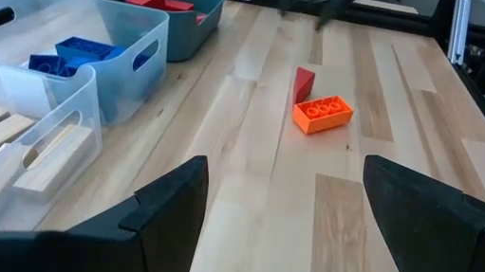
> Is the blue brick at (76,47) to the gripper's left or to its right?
left
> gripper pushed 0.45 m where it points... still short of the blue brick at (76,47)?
Nope.
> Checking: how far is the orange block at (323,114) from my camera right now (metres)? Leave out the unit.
0.355
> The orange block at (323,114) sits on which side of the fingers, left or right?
right
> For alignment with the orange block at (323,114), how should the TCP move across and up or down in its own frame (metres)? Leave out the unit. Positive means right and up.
(0.065, -0.062)
